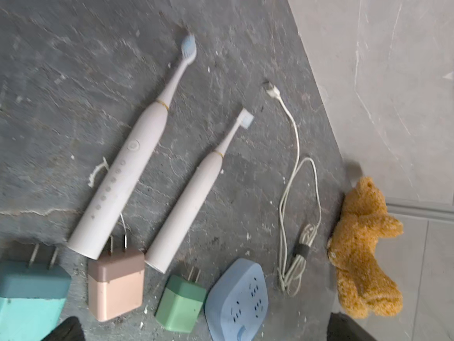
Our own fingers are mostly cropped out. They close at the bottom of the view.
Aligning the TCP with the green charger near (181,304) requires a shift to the left.
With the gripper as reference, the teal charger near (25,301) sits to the left.
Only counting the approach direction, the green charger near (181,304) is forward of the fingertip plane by 5 inches.
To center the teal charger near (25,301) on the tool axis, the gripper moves 5 inches left and 2 inches down.
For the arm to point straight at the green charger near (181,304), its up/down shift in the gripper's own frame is 5 inches down.
